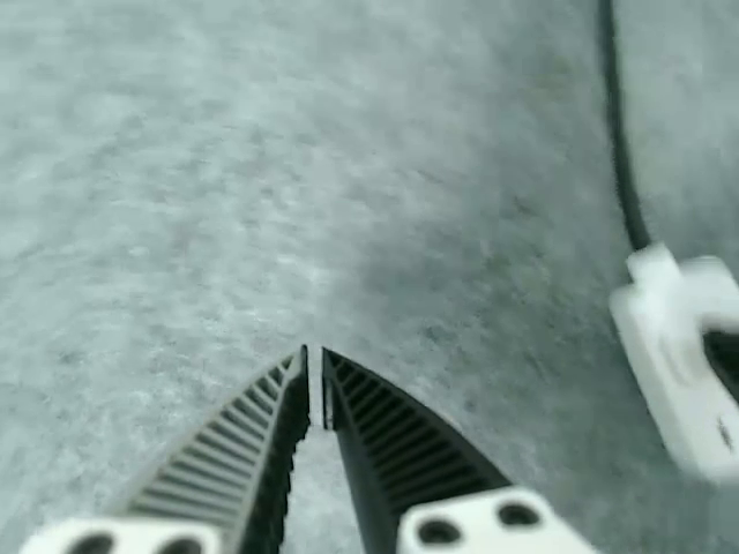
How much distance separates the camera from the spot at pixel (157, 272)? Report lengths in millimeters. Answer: 172mm
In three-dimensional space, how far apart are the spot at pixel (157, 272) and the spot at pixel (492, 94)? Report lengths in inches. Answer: 4.8in
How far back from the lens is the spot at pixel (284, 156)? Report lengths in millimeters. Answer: 169mm
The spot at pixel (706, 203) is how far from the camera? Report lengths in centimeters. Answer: 15.3cm
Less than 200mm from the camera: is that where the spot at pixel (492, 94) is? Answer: yes
